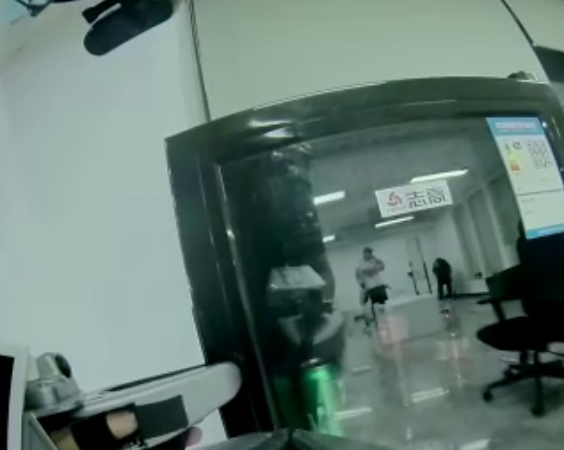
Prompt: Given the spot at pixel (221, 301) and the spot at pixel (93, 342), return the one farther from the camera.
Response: Measured from the camera, the farther of the spot at pixel (221, 301) and the spot at pixel (93, 342) is the spot at pixel (93, 342).

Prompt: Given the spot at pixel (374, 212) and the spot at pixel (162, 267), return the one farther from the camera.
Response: Measured from the camera, the farther of the spot at pixel (374, 212) and the spot at pixel (162, 267) is the spot at pixel (162, 267).

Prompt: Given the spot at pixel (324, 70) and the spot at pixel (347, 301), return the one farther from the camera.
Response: Measured from the camera, the farther of the spot at pixel (324, 70) and the spot at pixel (347, 301) is the spot at pixel (324, 70).

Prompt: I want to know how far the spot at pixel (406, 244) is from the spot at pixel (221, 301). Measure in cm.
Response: Taking depth into account, the spot at pixel (406, 244) and the spot at pixel (221, 301) are 14.5 cm apart.

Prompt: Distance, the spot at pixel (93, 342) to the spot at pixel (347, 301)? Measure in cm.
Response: Going straight from the spot at pixel (93, 342) to the spot at pixel (347, 301) covers 100.3 cm.

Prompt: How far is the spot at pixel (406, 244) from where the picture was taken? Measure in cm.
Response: The spot at pixel (406, 244) is at a depth of 19.0 cm.

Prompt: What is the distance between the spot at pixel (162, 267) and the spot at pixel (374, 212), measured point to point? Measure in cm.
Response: As the crow flies, the spot at pixel (162, 267) to the spot at pixel (374, 212) is 79.1 cm.

